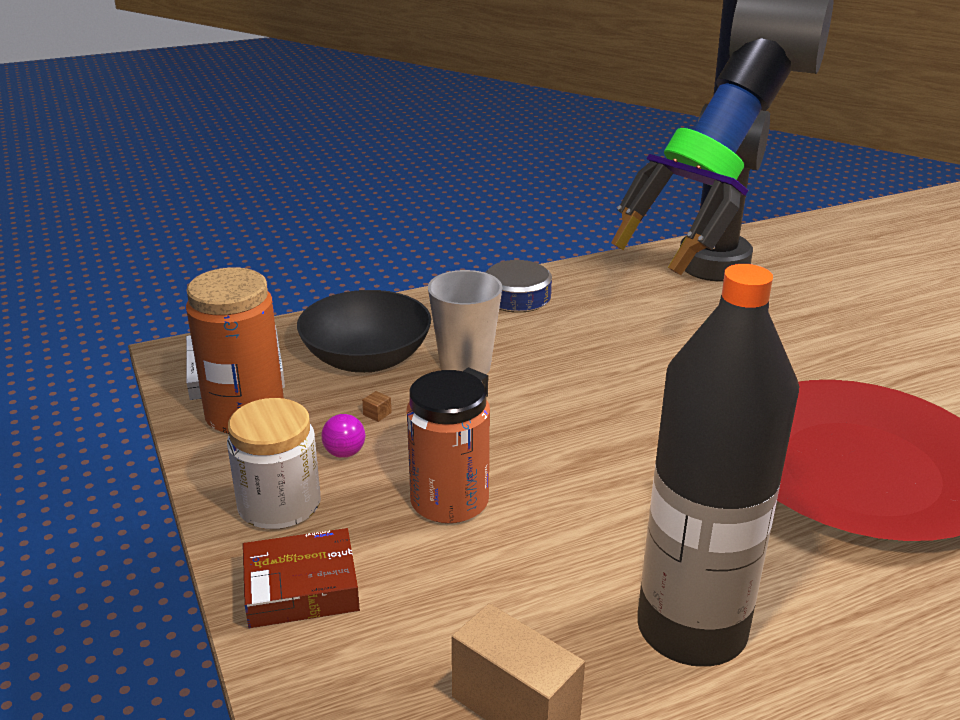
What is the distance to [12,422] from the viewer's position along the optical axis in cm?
221.8

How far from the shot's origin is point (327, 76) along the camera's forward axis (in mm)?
4548

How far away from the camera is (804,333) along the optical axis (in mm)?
1194

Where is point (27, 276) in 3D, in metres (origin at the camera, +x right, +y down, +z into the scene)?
(-1.280, -0.236, 2.827)

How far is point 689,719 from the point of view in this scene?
0.719m

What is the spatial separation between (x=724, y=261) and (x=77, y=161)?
297.6 centimetres

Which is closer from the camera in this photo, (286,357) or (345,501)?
(345,501)

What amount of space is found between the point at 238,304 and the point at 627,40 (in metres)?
3.501

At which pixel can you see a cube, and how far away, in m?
(376, 406), 1.024 m

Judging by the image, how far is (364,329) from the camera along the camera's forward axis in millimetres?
1180

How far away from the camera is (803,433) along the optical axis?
1.013 metres

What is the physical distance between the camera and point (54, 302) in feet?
8.845

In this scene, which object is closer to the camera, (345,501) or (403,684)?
(403,684)

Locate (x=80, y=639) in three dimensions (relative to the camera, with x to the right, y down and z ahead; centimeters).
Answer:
(-67.2, 47.0, 168.1)

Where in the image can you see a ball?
[343,435]

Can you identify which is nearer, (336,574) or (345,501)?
(336,574)

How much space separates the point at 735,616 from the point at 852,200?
2.882 meters

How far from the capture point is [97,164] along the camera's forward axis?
3.583 m

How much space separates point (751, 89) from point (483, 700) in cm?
57.7
